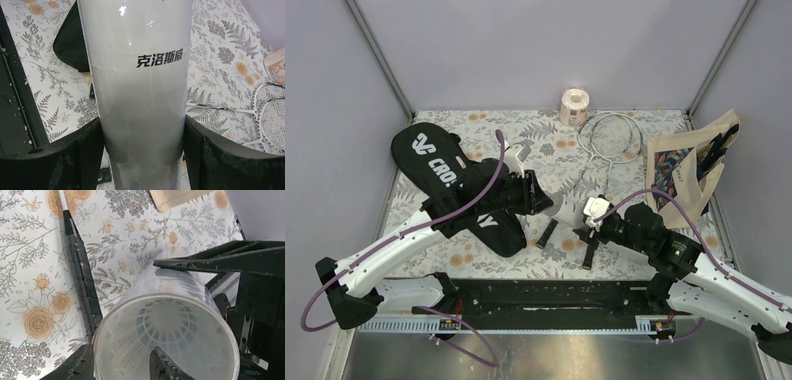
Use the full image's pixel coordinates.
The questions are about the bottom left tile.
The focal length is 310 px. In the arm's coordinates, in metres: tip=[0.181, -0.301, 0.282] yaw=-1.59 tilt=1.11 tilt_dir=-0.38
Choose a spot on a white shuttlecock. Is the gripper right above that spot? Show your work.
White shuttlecock: at (144, 341)
Where the gripper would land: (111, 352)
Offset right in the picture ≈ 0.025 m
Offset up in the picture ≈ 0.006 m
Picture right, in the arm's axes = (cos(yaw), sin(yaw)) = (cos(-1.59), sin(-1.59)) = (-0.019, -1.000)
Picture up, in the arm's axes = (-sin(yaw), cos(yaw)) = (1.000, -0.019)
Move = offset right * picture right + offset up * picture up = 0.025 * (-0.019, -1.000) + 0.006 * (1.000, -0.019) = (0.006, -0.025) m
New position = tip + move = (0.181, -0.301) + (0.006, -0.025) = (0.187, -0.326) m
Distance to move = sqrt(0.006^2 + (-0.025)^2) = 0.026 m
Lined up (within 0.02 m)? 0.026 >= 0.02, so no
